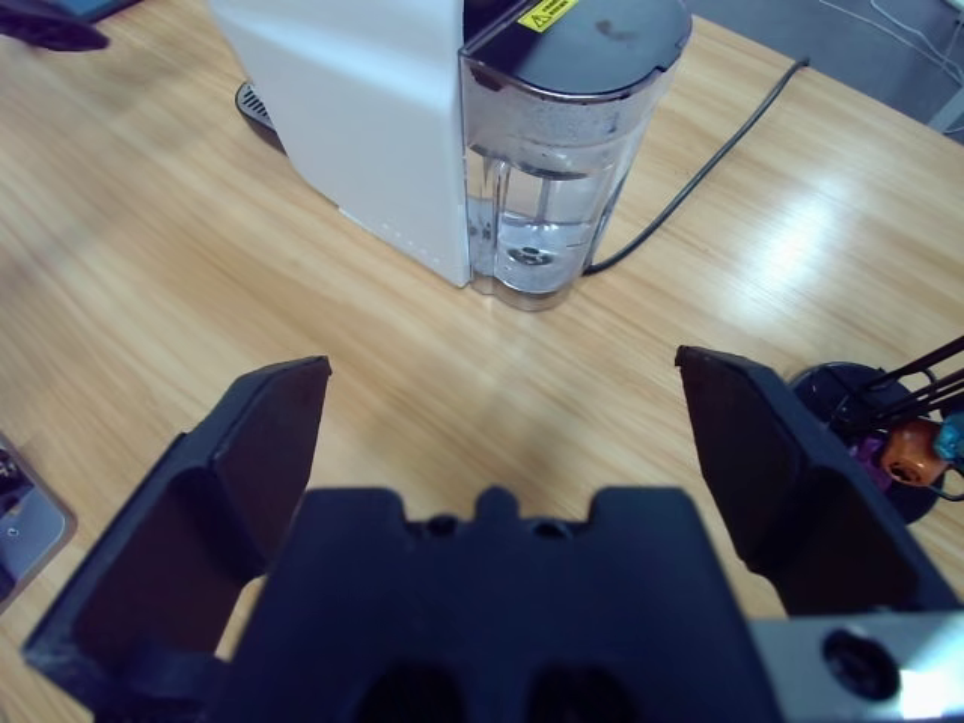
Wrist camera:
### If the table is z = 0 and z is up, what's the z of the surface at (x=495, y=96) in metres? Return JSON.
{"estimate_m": 0.157}

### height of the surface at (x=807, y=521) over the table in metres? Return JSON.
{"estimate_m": 0.205}

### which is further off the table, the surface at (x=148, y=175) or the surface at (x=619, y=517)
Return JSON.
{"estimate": "surface at (x=619, y=517)"}

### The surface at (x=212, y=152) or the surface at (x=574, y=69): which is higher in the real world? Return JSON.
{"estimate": "surface at (x=574, y=69)"}

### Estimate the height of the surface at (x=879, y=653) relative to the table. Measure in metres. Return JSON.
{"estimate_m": 0.229}

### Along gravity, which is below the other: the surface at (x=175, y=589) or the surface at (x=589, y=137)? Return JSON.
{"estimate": "surface at (x=589, y=137)"}

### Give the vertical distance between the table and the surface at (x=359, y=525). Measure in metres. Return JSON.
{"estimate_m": 0.223}

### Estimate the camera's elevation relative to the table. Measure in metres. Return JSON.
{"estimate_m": 0.283}

